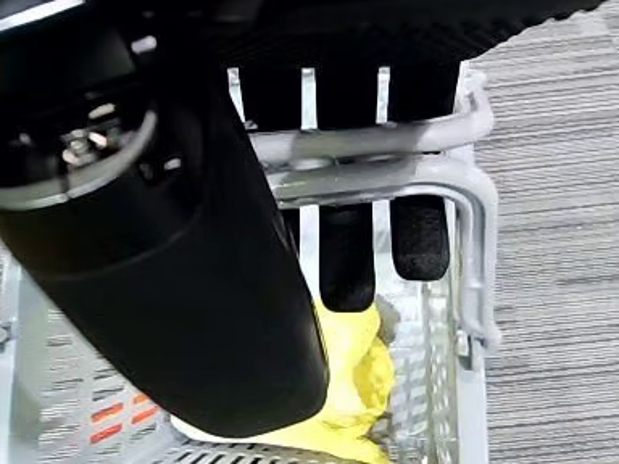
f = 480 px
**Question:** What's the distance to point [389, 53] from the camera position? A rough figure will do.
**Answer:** I'd estimate 7cm.

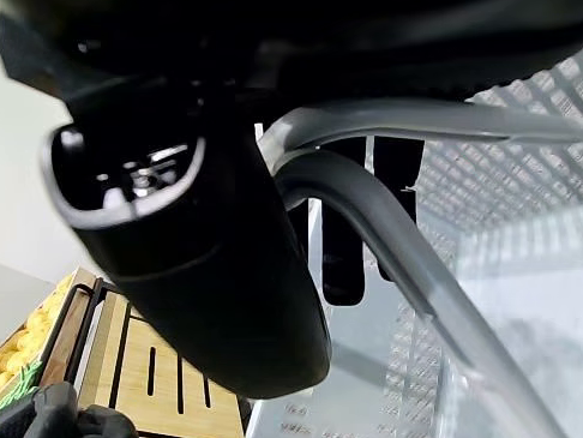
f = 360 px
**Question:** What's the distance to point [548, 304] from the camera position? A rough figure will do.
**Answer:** I'd estimate 33cm.

